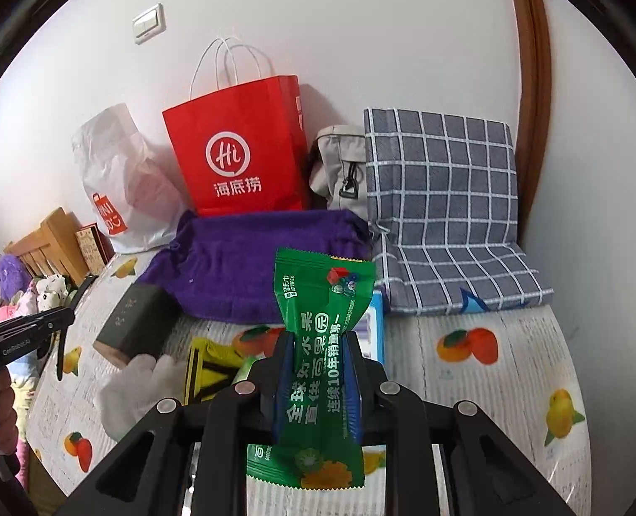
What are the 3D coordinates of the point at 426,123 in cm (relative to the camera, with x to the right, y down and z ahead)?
(15.9, -20.2, 32.2)

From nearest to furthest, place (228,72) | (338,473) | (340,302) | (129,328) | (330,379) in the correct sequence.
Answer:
(338,473), (330,379), (340,302), (129,328), (228,72)

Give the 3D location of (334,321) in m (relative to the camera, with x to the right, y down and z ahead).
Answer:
(0.008, 0.029, 0.116)

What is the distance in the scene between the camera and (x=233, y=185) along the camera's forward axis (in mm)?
443

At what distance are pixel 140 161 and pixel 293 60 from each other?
0.355 metres

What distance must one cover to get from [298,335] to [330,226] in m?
0.339

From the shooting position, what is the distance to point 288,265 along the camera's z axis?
0.128m

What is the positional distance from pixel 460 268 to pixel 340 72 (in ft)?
1.342

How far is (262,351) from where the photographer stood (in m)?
0.288

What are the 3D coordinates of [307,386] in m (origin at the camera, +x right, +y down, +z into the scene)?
(-0.004, 0.051, 0.094)

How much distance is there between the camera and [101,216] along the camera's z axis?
415 millimetres

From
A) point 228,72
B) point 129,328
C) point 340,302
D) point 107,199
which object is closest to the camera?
point 340,302

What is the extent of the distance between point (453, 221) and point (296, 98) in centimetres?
34.4

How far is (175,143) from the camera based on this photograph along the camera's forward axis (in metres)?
0.395

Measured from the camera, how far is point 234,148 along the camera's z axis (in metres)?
0.397

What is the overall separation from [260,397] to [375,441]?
0.121 feet

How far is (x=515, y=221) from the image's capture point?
34.5cm

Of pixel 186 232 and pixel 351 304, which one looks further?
pixel 186 232

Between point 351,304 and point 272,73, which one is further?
point 272,73

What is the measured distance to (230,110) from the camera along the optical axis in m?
0.355

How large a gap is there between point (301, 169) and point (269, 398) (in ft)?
1.416

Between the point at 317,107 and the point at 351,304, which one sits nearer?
the point at 351,304

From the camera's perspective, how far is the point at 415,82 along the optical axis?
1.291 feet
